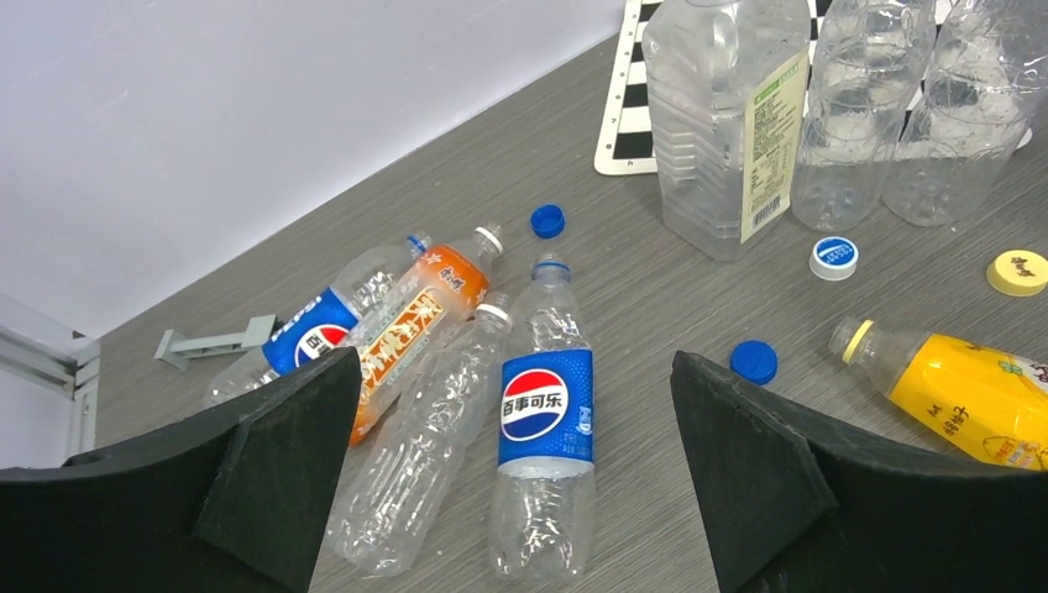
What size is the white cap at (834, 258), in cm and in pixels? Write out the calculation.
Physical size ~ 3.1 cm
Edge pixels: (830, 279), (838, 238)
Apparent size = sqrt((838 - 830)**2 + (279 - 238)**2) = 42 px
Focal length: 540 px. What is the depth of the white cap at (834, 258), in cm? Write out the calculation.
Distance = focal length * physical size / apparent size = 540 * 3.1 / 42 = 39.9 cm
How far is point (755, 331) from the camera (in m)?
0.384
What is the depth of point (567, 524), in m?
0.308
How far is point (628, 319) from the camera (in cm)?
42.0
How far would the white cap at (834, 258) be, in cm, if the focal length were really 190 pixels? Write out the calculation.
Distance = focal length * physical size / apparent size = 190 * 3.1 / 42 = 14.0 cm
